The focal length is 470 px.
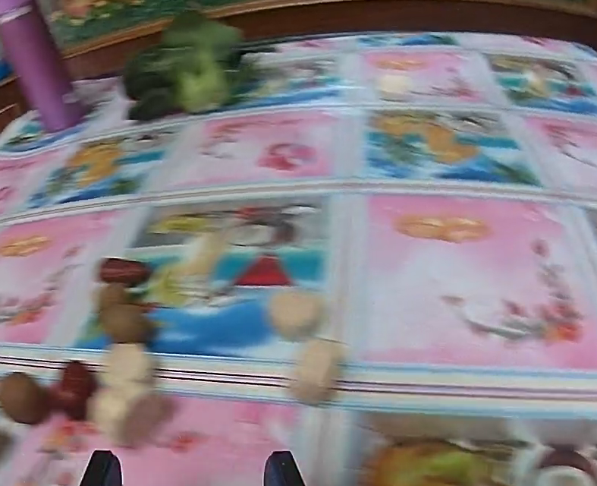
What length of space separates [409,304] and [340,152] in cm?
16.0

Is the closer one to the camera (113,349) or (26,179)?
(113,349)

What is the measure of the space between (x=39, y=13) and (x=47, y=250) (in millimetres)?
349

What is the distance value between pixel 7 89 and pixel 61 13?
0.311 m

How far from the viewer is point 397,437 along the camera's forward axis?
162 mm

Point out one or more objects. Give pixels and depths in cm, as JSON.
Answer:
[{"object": "pink cartoon-print tablecloth", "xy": [463, 300], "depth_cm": 21.5}]

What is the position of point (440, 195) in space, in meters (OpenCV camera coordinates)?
(0.090, -0.032, 0.286)

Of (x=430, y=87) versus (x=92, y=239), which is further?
(x=430, y=87)

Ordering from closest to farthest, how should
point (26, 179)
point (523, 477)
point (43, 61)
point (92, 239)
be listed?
point (523, 477) < point (92, 239) < point (26, 179) < point (43, 61)

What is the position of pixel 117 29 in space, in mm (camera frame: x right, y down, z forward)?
(-497, -673, 1246)

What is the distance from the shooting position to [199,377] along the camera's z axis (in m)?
0.194

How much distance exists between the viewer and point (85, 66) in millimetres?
1280

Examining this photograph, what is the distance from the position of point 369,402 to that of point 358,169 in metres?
0.183

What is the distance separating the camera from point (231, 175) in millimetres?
335

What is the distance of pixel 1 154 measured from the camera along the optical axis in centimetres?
48.7

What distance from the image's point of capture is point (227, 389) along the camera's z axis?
188 millimetres

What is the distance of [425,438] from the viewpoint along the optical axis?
0.527 feet

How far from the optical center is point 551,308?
0.674 feet
